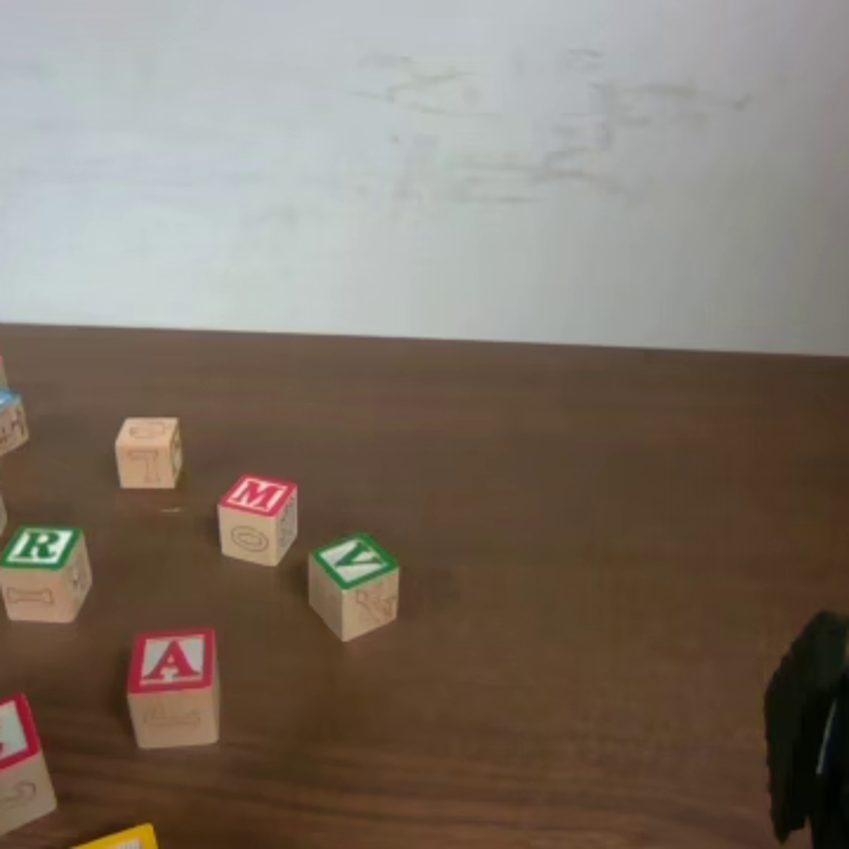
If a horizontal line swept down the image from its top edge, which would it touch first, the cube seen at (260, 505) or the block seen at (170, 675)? the cube
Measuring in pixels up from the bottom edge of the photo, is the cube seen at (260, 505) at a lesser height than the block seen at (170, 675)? no
